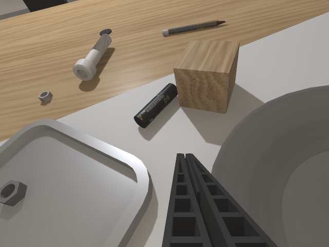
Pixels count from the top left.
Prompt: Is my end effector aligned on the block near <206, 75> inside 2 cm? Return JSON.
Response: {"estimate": false}

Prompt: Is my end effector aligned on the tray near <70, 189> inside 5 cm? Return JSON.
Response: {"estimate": false}

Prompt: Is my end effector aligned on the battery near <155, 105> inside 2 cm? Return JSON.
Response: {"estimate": false}

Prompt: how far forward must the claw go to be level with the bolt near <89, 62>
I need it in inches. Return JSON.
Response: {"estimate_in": 5.4}

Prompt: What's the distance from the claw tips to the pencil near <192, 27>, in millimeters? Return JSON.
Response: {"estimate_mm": 227}

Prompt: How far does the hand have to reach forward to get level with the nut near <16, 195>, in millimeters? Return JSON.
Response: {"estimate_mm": 15}

